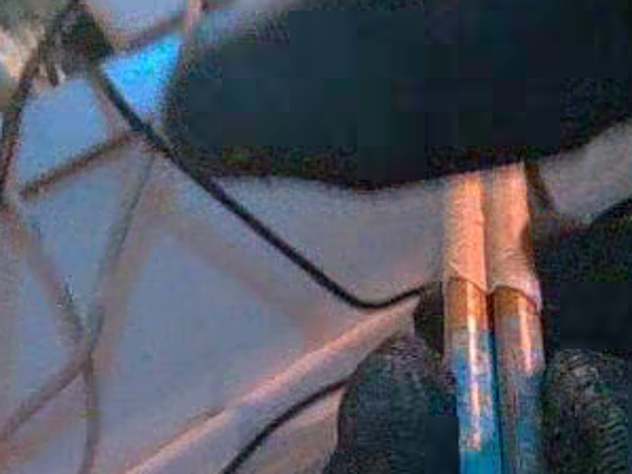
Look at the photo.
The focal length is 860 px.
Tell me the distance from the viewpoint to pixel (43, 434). 0.491 m
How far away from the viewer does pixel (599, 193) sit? 0.568 m
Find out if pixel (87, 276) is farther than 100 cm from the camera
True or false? false
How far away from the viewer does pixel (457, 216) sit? 0.128 m
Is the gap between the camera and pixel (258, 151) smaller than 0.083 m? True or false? false
